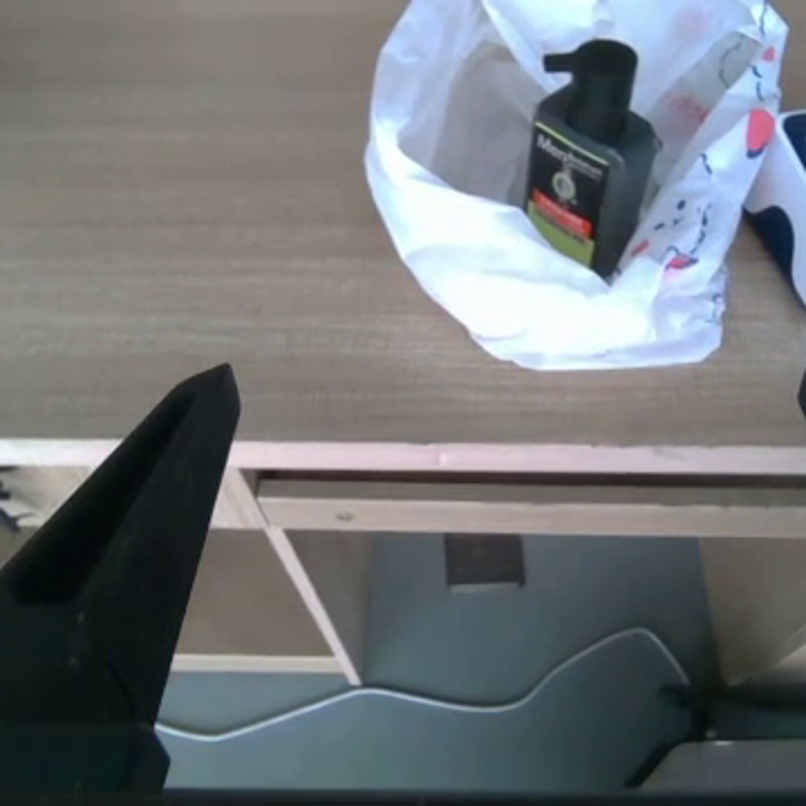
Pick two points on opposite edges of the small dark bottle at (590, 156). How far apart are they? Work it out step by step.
True span: about 6.3 cm
Edges: (532, 147), (649, 166)
Span in pixels = sqrt((649 - 532)^2 + (166 - 147)^2) = 119 px
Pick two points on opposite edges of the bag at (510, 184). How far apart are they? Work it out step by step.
True span: about 21.1 cm
Edges: (370, 184), (751, 184)
Span in pixels = 751 - 370 = 381 px
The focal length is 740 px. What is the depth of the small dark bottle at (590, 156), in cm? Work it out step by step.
Distance = focal length * true span / span in pixels = 740 * 6.3 / 119 = 39.2 cm
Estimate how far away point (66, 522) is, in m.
0.089
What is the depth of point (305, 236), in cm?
46.2
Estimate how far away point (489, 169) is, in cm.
49.2
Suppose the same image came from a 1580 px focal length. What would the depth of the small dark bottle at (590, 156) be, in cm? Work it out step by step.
Distance = focal length * true span / span in pixels = 1580 * 6.3 / 119 = 83.6 cm
